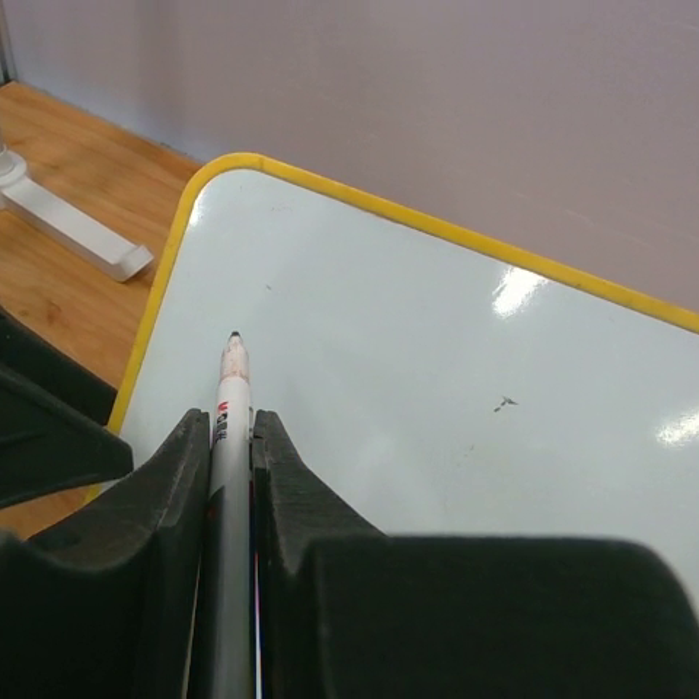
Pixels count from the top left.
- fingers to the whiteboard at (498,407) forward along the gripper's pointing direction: 4 centimetres
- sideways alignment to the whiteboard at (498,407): right by 9 centimetres
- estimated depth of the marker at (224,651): 9 centimetres
